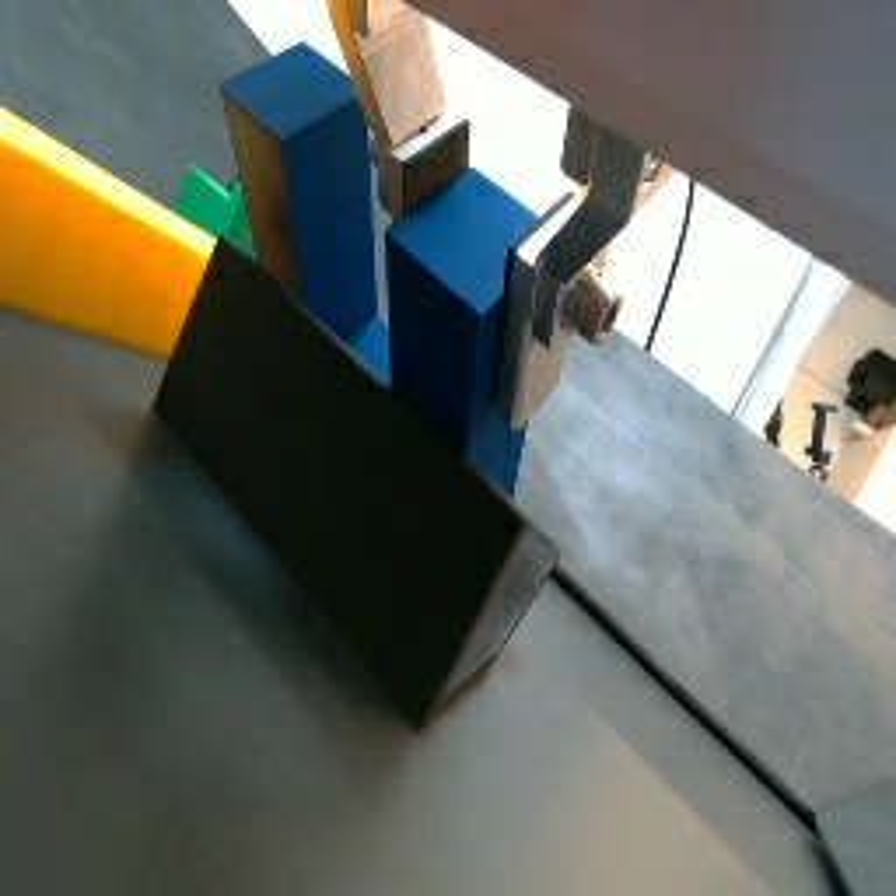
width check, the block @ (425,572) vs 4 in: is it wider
no
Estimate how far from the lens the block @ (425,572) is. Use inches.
approximately 5.5 in
